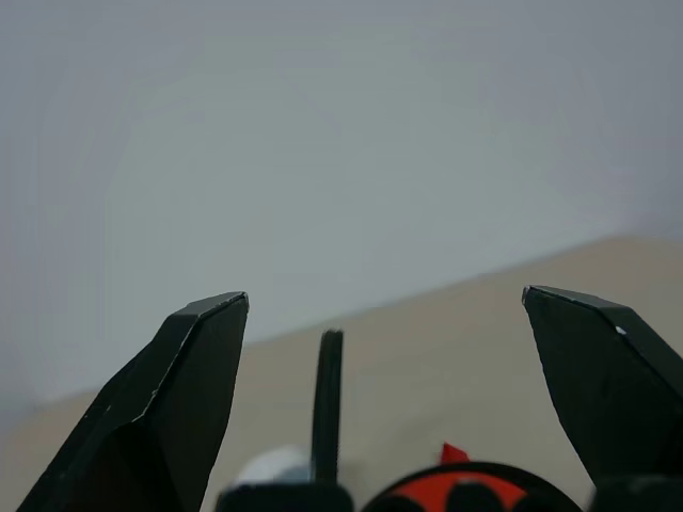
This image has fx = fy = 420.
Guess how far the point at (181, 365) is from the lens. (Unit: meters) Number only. 0.066
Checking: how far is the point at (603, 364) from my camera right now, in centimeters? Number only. 7.4
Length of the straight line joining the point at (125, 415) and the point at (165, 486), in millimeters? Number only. 14
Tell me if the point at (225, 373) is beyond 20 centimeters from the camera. No
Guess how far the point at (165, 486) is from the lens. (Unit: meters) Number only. 0.064
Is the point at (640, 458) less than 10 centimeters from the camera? Yes
